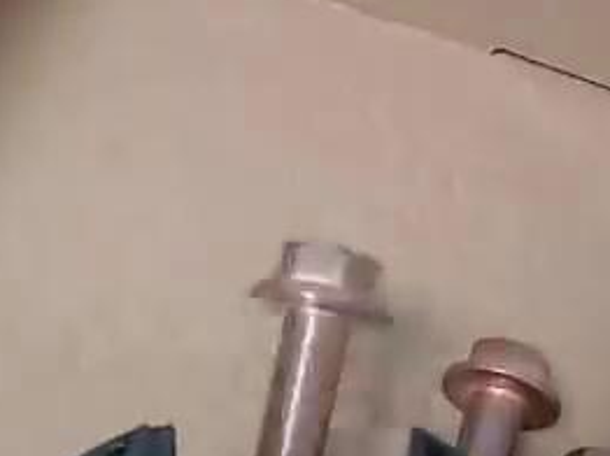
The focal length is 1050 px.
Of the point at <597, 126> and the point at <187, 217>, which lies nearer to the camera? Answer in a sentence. In the depth comparison of the point at <597, 126> and the point at <187, 217>, the closer one is the point at <187, 217>.
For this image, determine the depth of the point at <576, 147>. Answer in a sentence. In this image, the depth of the point at <576, 147> is roughly 235 mm.
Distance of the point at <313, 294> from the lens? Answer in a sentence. The depth of the point at <313, 294> is 161 mm.
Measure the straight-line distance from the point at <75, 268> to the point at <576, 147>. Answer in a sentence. Taking depth into account, the point at <75, 268> and the point at <576, 147> are 113 mm apart.
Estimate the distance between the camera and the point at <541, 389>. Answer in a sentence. From the lens, the point at <541, 389> is about 183 mm away.
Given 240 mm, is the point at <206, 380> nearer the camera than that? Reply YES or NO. YES
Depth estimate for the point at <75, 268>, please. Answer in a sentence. The camera depth at the point at <75, 268> is 193 mm.
